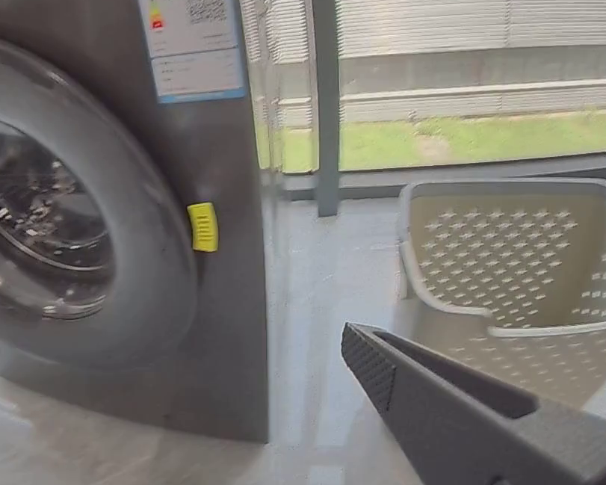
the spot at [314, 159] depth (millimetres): 1077
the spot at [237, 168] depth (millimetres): 306
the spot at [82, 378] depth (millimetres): 578
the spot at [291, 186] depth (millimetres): 1177
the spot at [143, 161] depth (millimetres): 303
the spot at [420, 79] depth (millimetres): 1031
